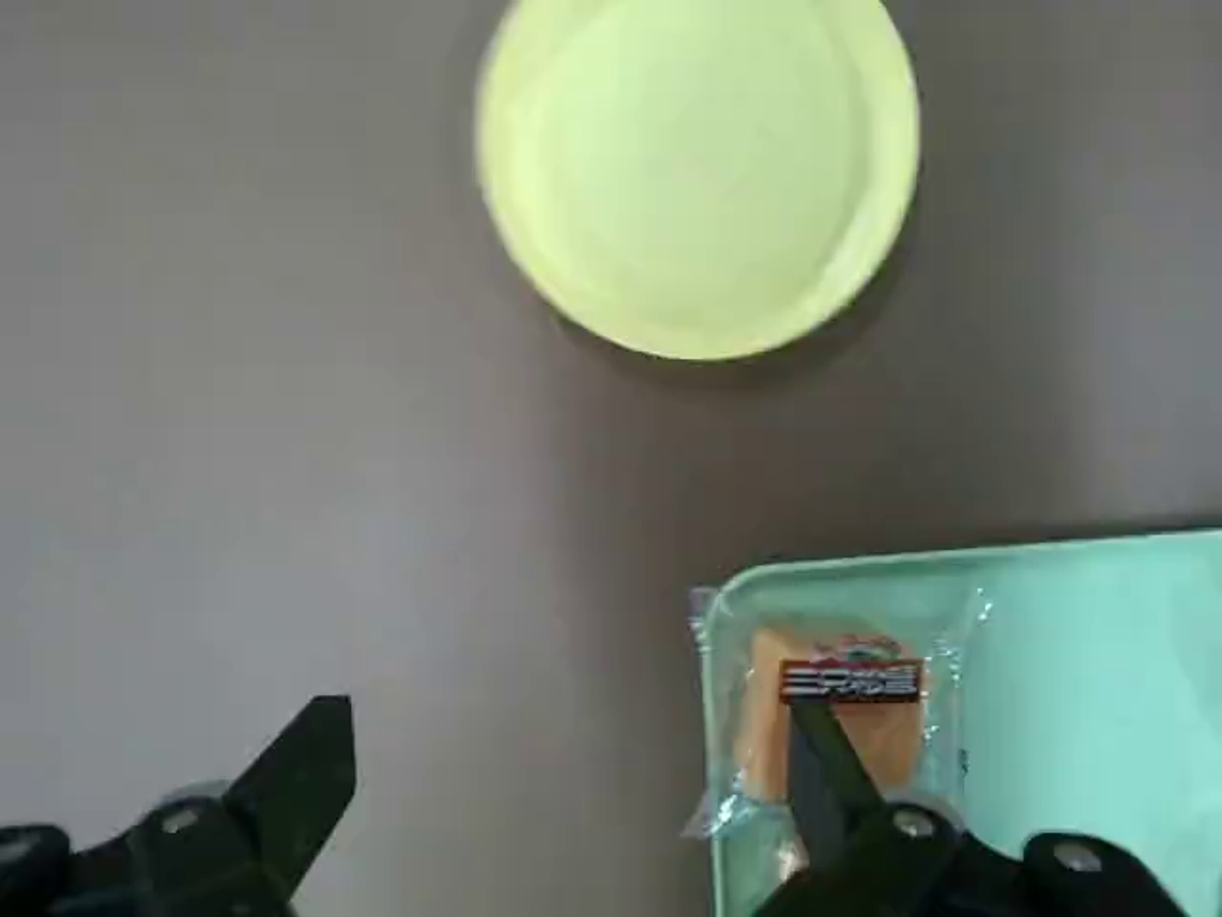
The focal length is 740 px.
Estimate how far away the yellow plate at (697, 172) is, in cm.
32.0
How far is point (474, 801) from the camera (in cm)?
35.9
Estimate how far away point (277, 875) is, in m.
0.11
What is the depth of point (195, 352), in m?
0.33
